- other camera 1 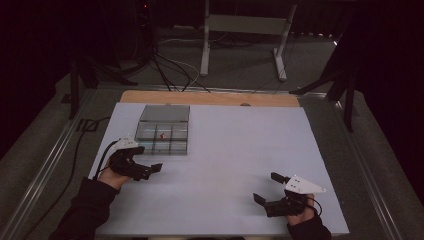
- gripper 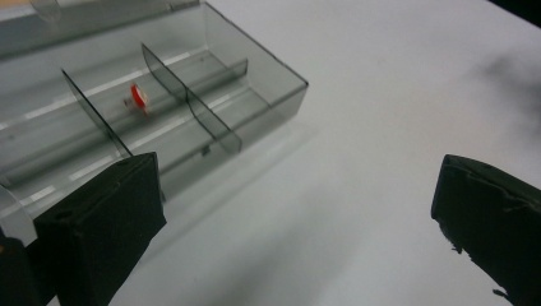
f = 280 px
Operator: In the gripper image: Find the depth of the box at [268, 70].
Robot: The box at [268, 70] appears at a camera distance of 219 mm.
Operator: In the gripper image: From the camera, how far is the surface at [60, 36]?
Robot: The surface at [60, 36] is at a depth of 242 mm.
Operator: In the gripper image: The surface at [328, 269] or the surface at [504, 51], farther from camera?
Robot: Of the surface at [328, 269] and the surface at [504, 51], the one farther from the camera is the surface at [504, 51].
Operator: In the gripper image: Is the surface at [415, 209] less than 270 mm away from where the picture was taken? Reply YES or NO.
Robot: YES
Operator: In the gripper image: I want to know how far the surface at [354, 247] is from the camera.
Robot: Looking through the camera, the surface at [354, 247] is about 185 mm away.
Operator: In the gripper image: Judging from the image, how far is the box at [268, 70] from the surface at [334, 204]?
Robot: The distance of the box at [268, 70] from the surface at [334, 204] is about 115 mm.
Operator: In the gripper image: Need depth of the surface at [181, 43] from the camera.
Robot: From the lens, the surface at [181, 43] is about 249 mm away.
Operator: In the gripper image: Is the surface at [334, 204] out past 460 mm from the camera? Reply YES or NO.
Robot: NO
